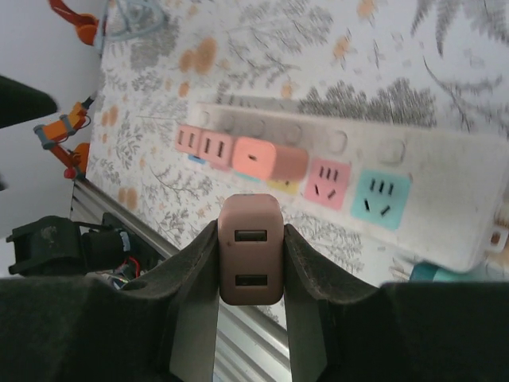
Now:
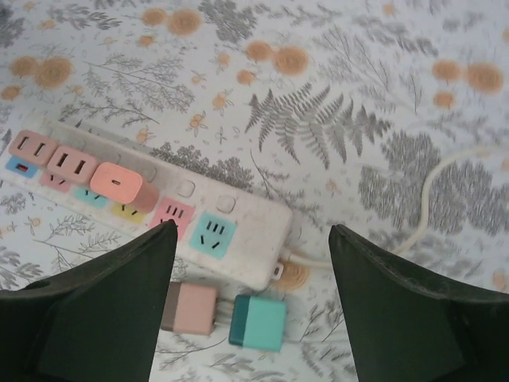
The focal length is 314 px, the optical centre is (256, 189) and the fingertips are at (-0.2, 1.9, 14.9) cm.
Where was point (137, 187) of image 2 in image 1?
[272, 159]
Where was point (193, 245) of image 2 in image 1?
[356, 213]
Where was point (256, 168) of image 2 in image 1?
[438, 84]
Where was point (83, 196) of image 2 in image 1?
[239, 174]
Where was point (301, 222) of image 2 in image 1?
out of view
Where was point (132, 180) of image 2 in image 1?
[266, 152]
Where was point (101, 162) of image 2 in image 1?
[236, 139]
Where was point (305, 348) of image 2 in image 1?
out of view
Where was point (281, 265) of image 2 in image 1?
[504, 229]
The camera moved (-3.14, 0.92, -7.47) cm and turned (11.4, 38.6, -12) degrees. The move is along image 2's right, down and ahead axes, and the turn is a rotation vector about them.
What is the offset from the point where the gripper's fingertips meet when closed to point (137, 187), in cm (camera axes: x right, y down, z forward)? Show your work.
Same point in image 1: (272, 159)
Lens distortion: small
Without the rotation = (272, 159) rotated by (-11.4, -38.6, 12) degrees = (32, 203)
Parallax in x = 32 − 137 = -105 px
Pixels from centre = 32 − 256 = -224 px
Depth = (focal length × move right − pixels from centre × move ahead) ÷ parallax = (314 × (-3.14) − (-224) × (-7.47)) ÷ (-105) = (-985.96 − 1673.28) ÷ (-105) = -2659.24 ÷ (-105) = 25.3 cm
Right of the camera = (x − centre x) × depth ÷ focal length = (137 − 256) × 25.3 ÷ 314 = -9.6 cm
Down from the camera = (y − centre y) × depth ÷ focal length = (187 − 189) × 25.3 ÷ 314 = -0.2 cm
From the fingertips = (right, down, depth) − fingertips = (-9.6, -0.2, 25.3) − (-0.2, 1.9, 14.9) = (-9.4, -2.1, 10.4) cm
Between the fingers? no
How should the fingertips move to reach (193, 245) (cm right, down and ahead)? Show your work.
Same point in image 1: (356, 213)
Lens distortion: small
Without the rotation = (356, 213) rotated by (-11.4, -38.6, 12) degrees = (121, 279)
Parallax in x = 121 − 193 = -72 px
Pixels from centre = 121 − 256 = -135 px
Depth = (focal length × move right − pixels from centre × move ahead) ÷ parallax = (314 × (-3.14) − (-135) × (-7.47)) ÷ (-72) = (-985.96 − 1008.45) ÷ (-72) = -1994.41 ÷ (-72) = 27.7 cm
Right of the camera = (x − centre x) × depth ÷ focal length = (193 − 256) × 27.7 ÷ 314 = -5.6 cm
Down from the camera = (y − centre y) × depth ÷ focal length = (245 − 189) × 27.7 ÷ 314 = 4.9 cm
From the fingertips = (right, down, depth) − fingertips = (-5.6, 4.9, 27.7) − (-0.2, 1.9, 14.9) = (-5.4, 3.0, 12.8) cm
Between the fingers? no
